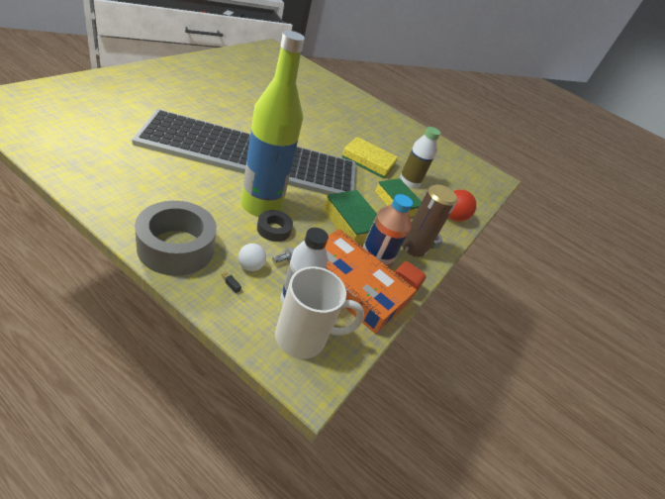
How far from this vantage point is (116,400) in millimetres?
1160

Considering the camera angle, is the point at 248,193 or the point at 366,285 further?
the point at 248,193

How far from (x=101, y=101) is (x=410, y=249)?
69.7cm

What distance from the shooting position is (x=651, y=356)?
184.6 cm

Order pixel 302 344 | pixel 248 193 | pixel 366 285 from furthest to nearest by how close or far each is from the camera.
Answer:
pixel 248 193 → pixel 366 285 → pixel 302 344

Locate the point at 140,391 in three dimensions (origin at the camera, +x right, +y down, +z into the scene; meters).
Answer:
(-0.535, 0.395, 1.193)

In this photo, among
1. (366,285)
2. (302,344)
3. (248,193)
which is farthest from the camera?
(248,193)

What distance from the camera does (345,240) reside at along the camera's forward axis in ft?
2.361

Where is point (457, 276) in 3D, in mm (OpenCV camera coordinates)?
(550, 120, 1885)

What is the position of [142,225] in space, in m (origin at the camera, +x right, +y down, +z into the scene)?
(-0.272, -0.034, 0.614)

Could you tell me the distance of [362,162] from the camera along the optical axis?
0.957m

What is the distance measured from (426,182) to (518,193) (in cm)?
181.3

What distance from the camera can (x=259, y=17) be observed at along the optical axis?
1.815 metres

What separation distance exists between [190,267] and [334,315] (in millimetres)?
236

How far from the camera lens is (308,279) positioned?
0.574 meters

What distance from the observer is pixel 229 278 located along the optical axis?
632 mm

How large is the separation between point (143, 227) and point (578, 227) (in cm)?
250.4

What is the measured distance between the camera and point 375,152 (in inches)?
38.38

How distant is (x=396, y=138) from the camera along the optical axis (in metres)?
1.110

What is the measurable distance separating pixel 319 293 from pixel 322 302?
1.6 cm

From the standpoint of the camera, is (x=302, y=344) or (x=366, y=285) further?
(x=366, y=285)

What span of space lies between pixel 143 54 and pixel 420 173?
4.043 ft
